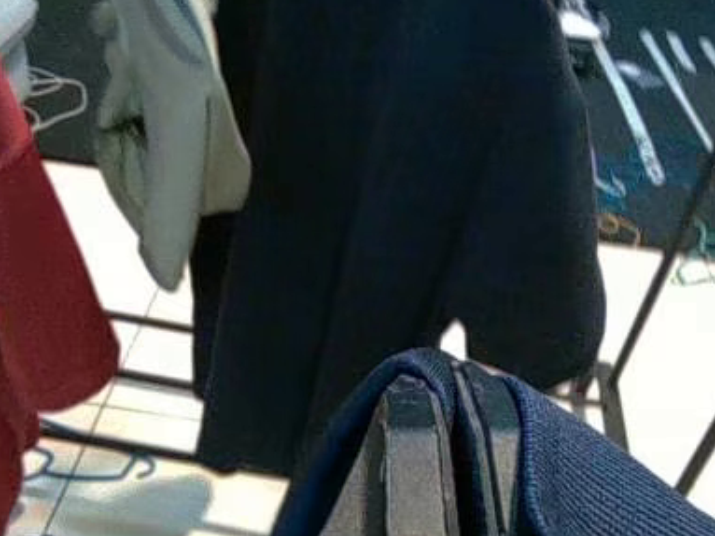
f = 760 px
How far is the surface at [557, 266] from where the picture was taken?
About 44.3 centimetres.
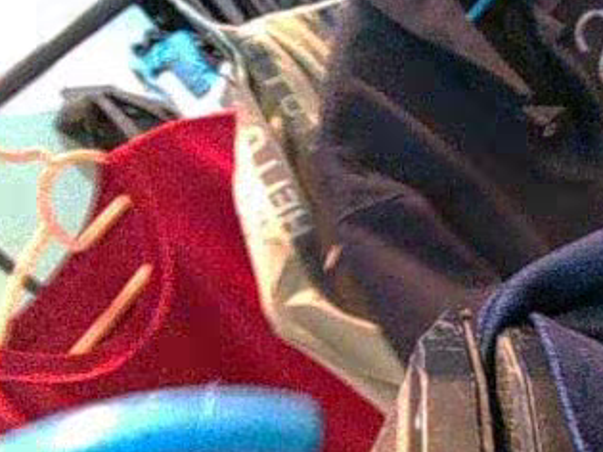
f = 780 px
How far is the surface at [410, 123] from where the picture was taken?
About 48.7 centimetres.
